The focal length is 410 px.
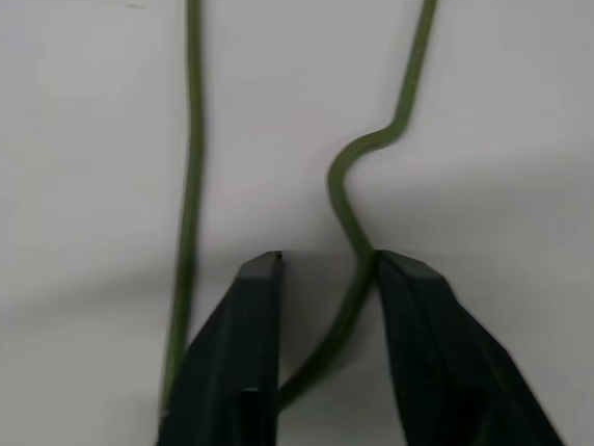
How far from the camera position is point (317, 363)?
3.61 inches

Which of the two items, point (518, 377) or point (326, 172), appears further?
point (326, 172)

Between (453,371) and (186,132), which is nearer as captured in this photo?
(453,371)

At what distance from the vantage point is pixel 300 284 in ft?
0.324

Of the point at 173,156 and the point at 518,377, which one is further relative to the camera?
the point at 173,156

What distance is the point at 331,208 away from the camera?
10.2cm

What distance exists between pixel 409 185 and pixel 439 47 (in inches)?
1.61

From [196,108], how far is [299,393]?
0.075m

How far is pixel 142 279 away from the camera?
0.096 meters

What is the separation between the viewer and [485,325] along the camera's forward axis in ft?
0.307

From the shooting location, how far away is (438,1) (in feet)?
0.377

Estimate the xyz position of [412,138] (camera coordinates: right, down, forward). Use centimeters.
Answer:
(3.0, -2.2, 10.6)

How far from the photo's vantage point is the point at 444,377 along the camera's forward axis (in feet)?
0.209

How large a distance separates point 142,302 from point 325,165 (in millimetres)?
55

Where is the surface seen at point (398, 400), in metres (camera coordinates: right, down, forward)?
(0.020, 0.035, 0.081)

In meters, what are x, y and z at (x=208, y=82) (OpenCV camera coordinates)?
(-0.024, -0.038, 0.110)

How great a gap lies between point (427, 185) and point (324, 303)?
0.039m

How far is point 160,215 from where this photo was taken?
0.100 metres

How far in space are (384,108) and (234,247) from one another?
5.3cm

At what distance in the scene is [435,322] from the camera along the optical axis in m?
0.070

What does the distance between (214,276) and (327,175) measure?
0.123 feet
